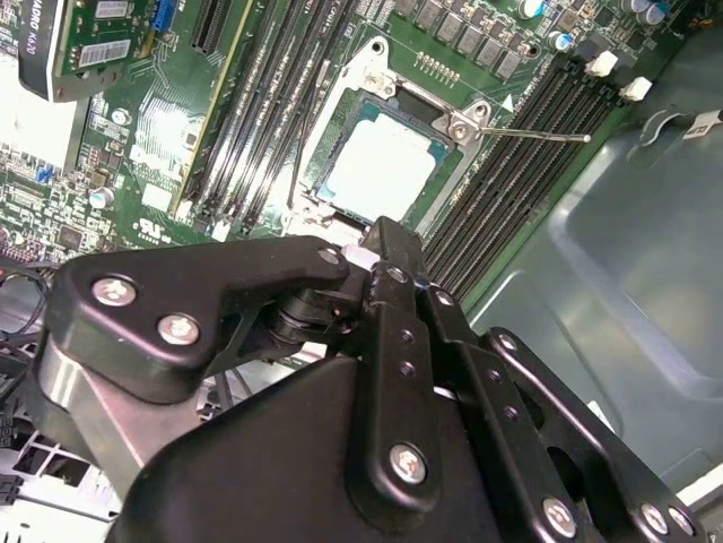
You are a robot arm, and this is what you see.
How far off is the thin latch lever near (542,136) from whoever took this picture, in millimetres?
214 mm.
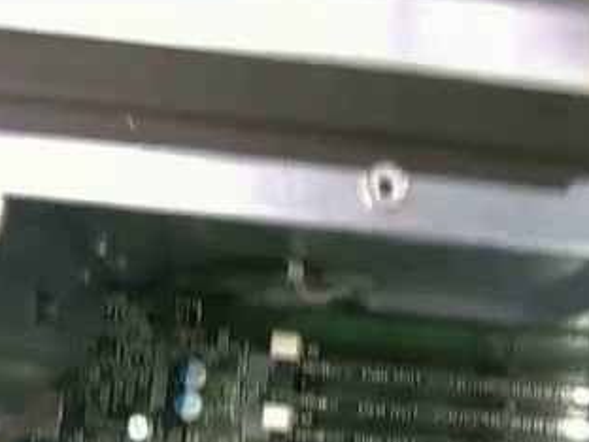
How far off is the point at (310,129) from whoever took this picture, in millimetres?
85 mm.
